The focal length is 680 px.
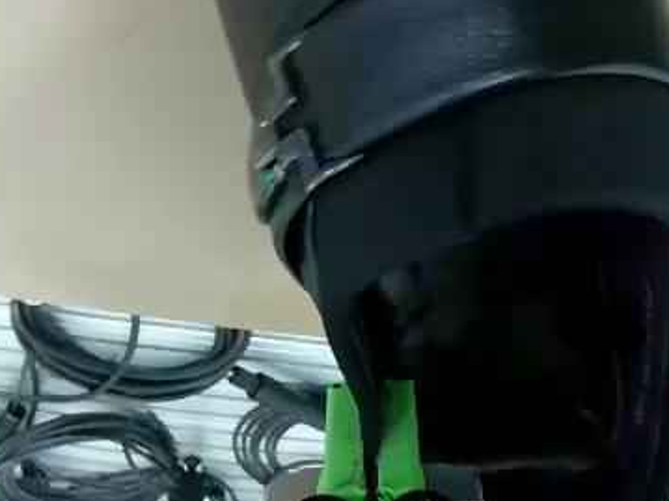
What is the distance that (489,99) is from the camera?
87 millimetres

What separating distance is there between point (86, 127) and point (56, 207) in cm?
4.0

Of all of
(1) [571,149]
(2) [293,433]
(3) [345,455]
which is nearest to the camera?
(1) [571,149]

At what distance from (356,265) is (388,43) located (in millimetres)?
33

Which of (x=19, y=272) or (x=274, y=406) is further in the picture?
(x=274, y=406)

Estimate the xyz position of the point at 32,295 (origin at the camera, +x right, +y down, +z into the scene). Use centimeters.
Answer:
(-12.9, 1.8, 26.9)

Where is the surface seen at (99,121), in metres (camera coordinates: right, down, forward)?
(-0.078, -0.043, 0.212)

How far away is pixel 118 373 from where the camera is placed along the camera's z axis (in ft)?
1.68

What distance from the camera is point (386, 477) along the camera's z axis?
0.11m

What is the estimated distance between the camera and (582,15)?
0.09m

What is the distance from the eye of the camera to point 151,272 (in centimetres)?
26.1

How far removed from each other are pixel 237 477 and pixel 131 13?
1.879 ft

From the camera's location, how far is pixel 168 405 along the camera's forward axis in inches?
22.81

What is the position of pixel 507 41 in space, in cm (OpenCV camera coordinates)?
(2.3, -2.8, 8.6)

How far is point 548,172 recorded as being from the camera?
0.09 meters

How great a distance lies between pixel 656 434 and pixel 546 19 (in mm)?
75

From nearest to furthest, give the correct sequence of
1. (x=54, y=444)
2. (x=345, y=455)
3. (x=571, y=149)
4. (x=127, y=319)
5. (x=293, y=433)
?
(x=571, y=149) → (x=345, y=455) → (x=127, y=319) → (x=54, y=444) → (x=293, y=433)

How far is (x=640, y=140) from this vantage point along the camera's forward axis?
85 mm

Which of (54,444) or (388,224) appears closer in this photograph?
(388,224)

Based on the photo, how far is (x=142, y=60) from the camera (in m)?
0.20

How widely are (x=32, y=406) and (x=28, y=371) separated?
4.4 cm

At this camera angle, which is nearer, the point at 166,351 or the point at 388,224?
the point at 388,224

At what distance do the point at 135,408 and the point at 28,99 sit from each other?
429 mm
